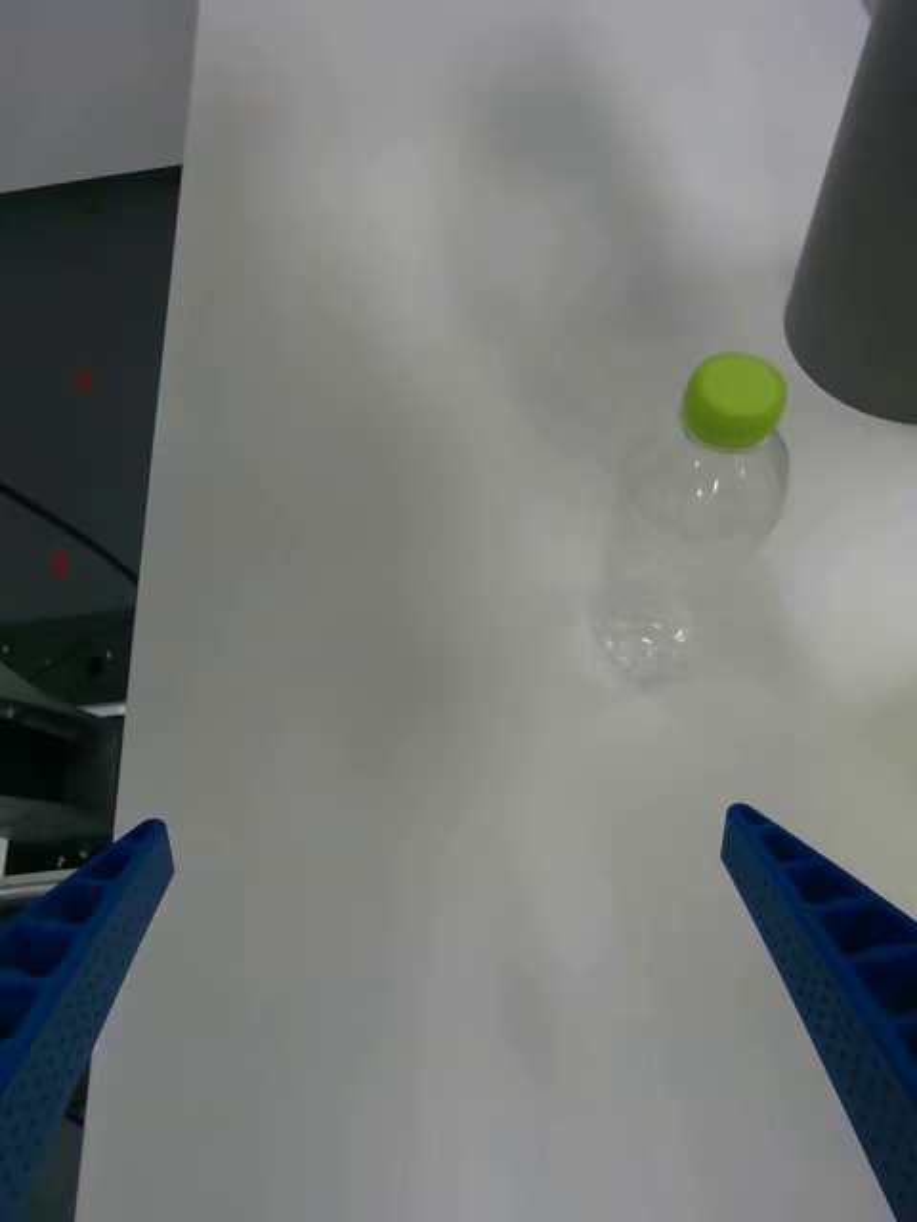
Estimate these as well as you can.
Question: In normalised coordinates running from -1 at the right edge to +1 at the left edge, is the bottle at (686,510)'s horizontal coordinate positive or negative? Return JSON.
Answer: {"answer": "negative"}

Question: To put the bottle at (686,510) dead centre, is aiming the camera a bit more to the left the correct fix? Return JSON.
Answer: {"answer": "no"}

